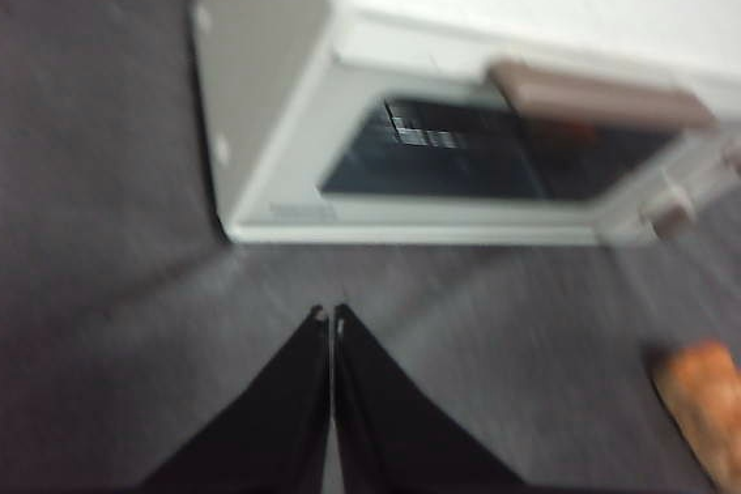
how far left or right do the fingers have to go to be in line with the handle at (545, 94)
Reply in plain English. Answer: 8.9 centimeters to the right, approximately.
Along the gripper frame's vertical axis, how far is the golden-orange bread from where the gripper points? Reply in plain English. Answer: It's 20.6 centimeters down.
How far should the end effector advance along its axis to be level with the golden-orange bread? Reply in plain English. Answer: Looks like 23.5 centimeters.
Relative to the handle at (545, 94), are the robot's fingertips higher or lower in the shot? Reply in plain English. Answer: The robot's fingertips are lower in the shot.
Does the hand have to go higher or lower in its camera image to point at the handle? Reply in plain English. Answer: Move the hand up.
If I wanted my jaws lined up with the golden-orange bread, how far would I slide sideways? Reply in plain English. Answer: Should be 25.4 centimeters to the right.
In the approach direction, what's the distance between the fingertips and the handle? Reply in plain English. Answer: Around 14.4 centimeters to go.
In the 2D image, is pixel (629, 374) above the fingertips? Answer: No.
